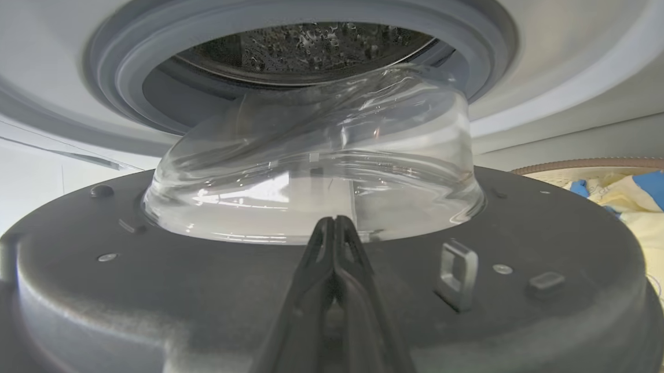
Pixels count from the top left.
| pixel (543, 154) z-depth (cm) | 43.6 |
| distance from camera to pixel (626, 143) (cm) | 32.3 |
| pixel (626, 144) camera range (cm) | 32.4 |
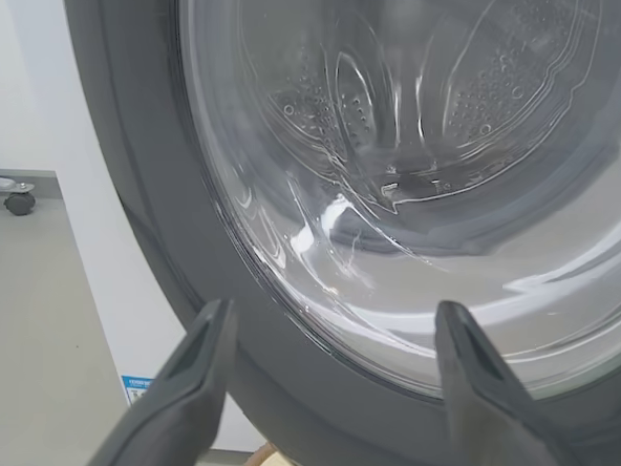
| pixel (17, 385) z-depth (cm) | 71.0 |
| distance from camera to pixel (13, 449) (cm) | 62.2 |
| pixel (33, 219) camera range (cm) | 111.0 |
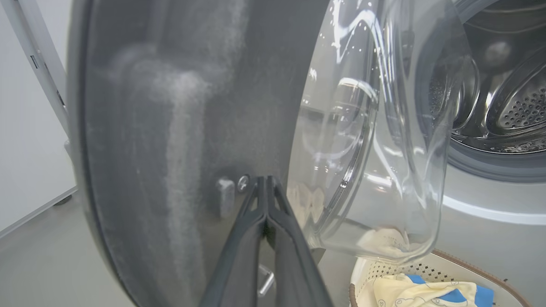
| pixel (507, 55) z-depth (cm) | 52.7 |
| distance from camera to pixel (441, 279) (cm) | 46.0 |
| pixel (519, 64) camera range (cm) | 52.5 |
